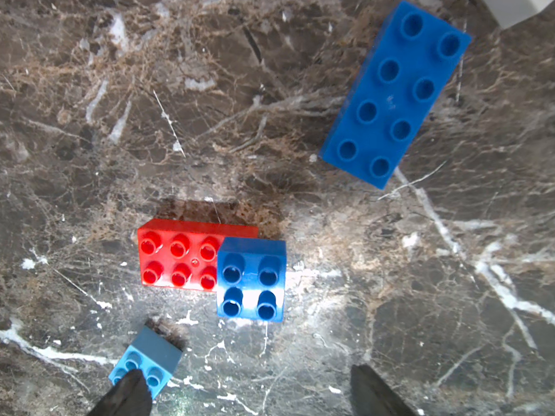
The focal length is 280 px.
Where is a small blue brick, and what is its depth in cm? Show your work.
Pixel: (415, 54)
Edge pixels: (357, 76), (426, 114)
Size in pixels = sqrt((426 - 357)^2 + (114 - 76)^2) = 79 px
Real size: about 3.3 cm
Depth = focal length * real size / size in pixels = 280 * 3.3 / 79 = 11.7 cm
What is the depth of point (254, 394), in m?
0.195
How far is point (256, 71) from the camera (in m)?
0.139
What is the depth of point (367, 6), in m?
0.128
